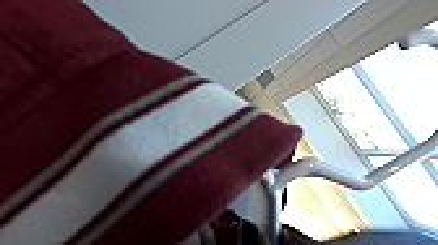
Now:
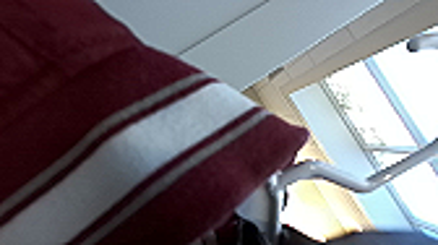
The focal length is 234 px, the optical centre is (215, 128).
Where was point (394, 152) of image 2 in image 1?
[388, 155]
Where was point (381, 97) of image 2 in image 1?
[371, 102]
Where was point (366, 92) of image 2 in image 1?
[356, 97]
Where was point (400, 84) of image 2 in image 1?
[388, 89]
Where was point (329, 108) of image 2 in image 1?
[322, 113]
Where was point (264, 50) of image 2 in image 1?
[241, 62]
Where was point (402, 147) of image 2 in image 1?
[394, 149]
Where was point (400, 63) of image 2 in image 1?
[386, 69]
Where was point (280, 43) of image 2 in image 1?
[255, 54]
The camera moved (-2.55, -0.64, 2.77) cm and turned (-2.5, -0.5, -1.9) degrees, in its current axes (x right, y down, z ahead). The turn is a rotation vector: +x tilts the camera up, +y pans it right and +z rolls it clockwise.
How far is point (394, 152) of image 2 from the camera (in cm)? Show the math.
Match in image 1: (388, 155)
Lens distortion: small
Corrected for the turn = (388, 155) rotated by (2.5, 0.5, 1.9) degrees = (390, 151)
Shift in x = 390 - 394 = -4 px, too small to triangulate
Depth by eye ≈ 207.6 cm
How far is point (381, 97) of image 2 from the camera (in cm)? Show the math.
Match in image 1: (371, 102)
Lens distortion: small
Corrected for the turn = (371, 102) rotated by (2.5, 0.5, 1.9) degrees = (376, 97)
Shift in x = 376 - 381 = -5 px, too small to triangulate
Depth by eye ≈ 187.0 cm
